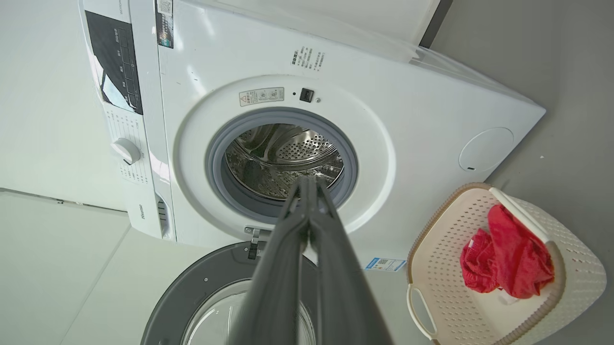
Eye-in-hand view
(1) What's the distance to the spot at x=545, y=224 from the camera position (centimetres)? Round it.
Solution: 34 cm
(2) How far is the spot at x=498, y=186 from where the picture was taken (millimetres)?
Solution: 546 mm
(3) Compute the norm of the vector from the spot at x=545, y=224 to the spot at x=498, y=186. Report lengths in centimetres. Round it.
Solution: 22 cm
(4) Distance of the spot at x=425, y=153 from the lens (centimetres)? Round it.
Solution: 49 cm
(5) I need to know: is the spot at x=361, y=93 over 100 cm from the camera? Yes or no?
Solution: No
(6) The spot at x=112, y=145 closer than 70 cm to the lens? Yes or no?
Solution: Yes
